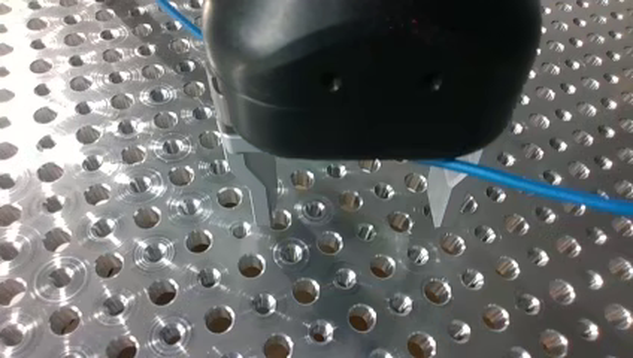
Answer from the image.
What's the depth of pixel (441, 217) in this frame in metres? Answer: approximately 0.157 m
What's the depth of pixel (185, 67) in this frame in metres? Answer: approximately 0.201 m
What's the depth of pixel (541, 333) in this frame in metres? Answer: approximately 0.151 m
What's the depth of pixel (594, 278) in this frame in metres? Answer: approximately 0.164 m
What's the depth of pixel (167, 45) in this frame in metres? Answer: approximately 0.207 m
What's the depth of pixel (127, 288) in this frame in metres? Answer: approximately 0.144 m
